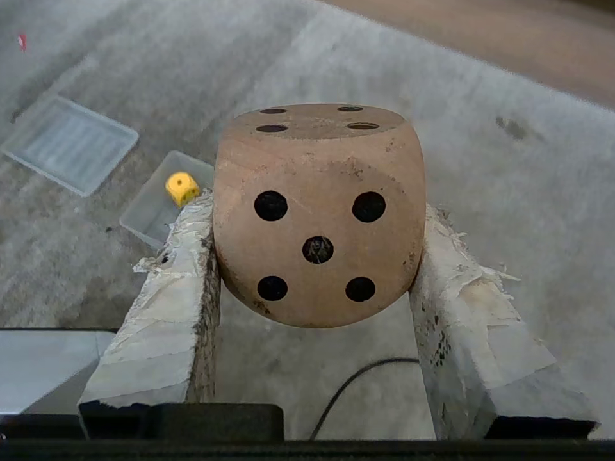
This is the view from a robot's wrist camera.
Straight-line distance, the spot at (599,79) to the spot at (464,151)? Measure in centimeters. 39.2
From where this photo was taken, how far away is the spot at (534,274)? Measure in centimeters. 75.7
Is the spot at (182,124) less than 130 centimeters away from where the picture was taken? Yes
